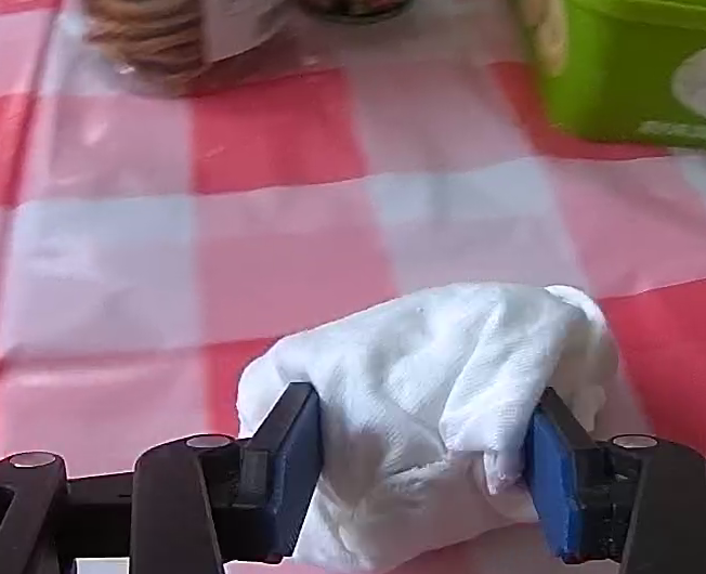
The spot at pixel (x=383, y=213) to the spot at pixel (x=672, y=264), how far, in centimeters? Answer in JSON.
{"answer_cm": 8.9}
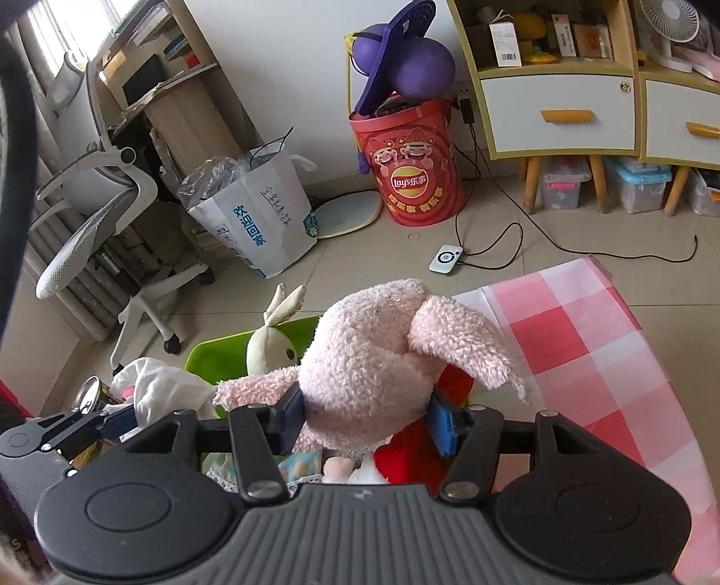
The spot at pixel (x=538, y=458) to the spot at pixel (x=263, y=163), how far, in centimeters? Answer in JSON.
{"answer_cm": 99.6}
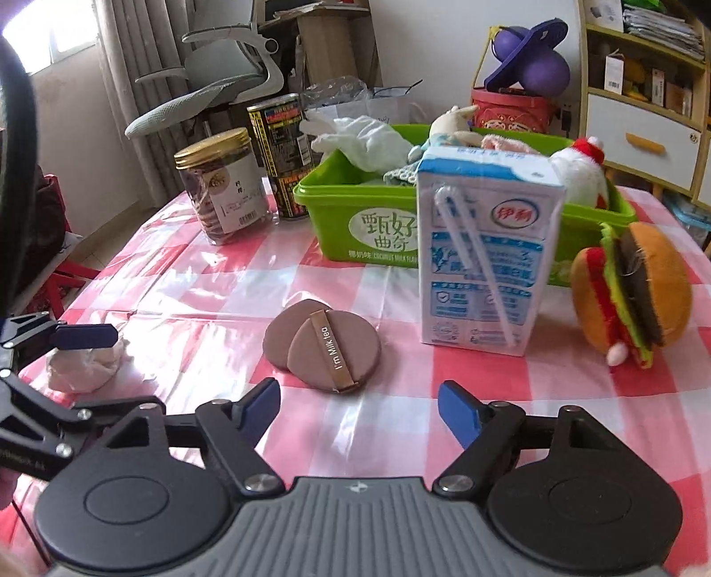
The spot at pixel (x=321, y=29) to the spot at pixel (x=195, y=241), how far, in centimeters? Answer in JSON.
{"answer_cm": 113.5}
